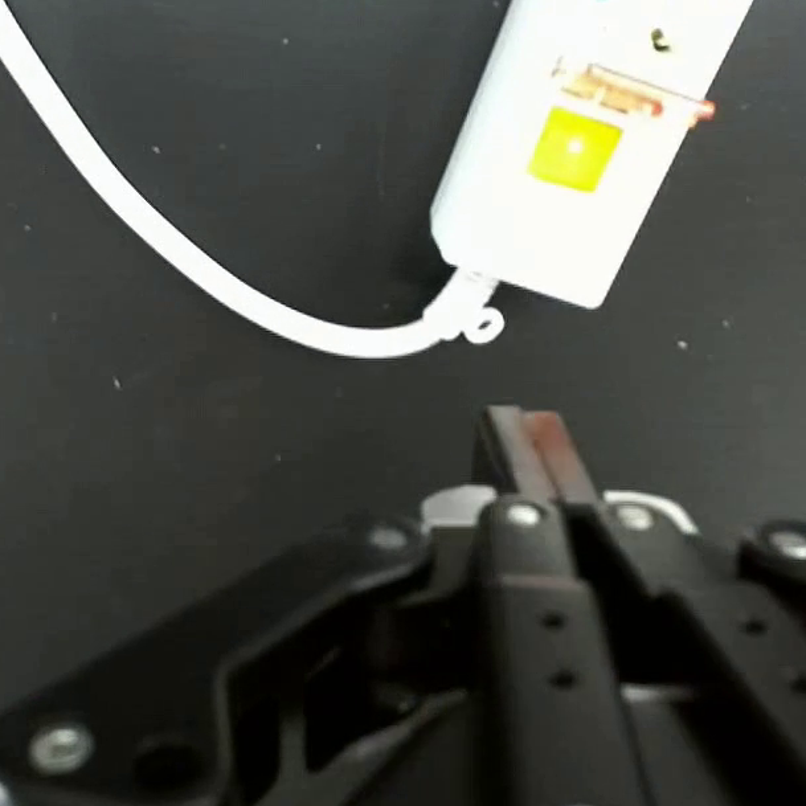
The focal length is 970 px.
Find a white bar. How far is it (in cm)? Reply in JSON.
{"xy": [537, 226], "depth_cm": 27.1}
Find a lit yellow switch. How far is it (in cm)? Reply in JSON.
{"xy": [576, 151], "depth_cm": 26.1}
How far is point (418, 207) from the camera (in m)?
0.304
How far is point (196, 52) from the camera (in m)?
0.282
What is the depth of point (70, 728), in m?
0.088
